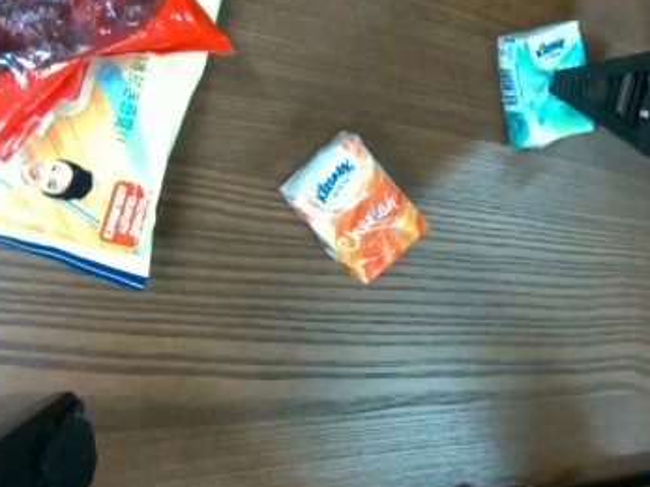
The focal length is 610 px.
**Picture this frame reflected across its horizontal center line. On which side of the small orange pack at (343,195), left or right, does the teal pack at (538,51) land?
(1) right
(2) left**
1

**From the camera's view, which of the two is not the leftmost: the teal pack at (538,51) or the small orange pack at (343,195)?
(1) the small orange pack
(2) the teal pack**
2

